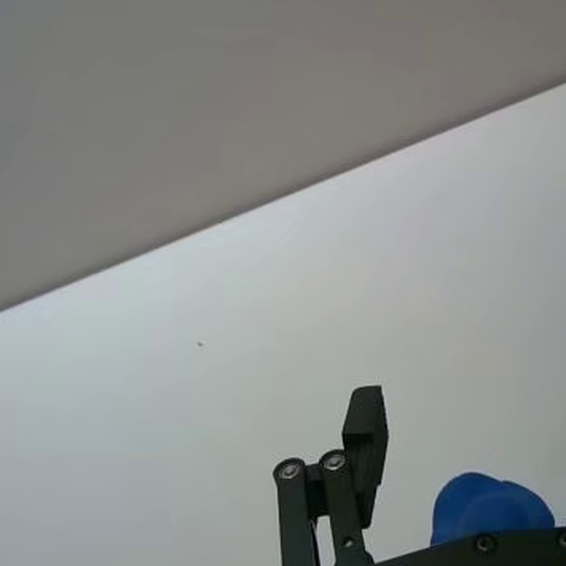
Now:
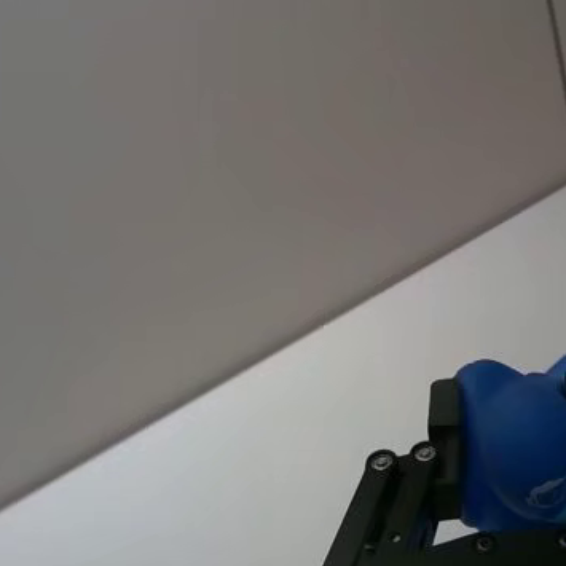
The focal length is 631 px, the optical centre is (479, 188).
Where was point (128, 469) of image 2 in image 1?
[246, 234]
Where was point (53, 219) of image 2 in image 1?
[195, 3]
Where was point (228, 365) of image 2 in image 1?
[332, 166]
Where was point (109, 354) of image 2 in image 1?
[234, 136]
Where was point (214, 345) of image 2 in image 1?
[322, 144]
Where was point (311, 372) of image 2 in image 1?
[405, 176]
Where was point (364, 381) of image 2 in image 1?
[452, 186]
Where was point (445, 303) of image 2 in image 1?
[533, 131]
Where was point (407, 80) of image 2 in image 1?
out of view
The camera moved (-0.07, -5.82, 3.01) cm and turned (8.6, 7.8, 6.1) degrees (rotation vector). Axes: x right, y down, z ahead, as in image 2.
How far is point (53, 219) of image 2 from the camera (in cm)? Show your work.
Same point in image 1: (195, 3)
Lens distortion: too large to triangulate
Depth by eye: about 38.4 cm
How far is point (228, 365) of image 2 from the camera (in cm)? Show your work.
Same point in image 1: (332, 166)
Lens distortion: small
Corrected for the turn = (332, 166) rotated by (-8.6, -7.8, -6.1) degrees = (240, 283)
Disparity in y = 283 - 365 = -82 px
Pixels from centre = 283 - 188 = 95 px
Depth = (focal length * move down - pixels from centre * move ahead) / disparity = (631 * (-5.82) - 95 * 3.01) / (-82) = (-3672.42 - 285.95) / (-82) = -3958.37 / (-82) = 48.3 cm
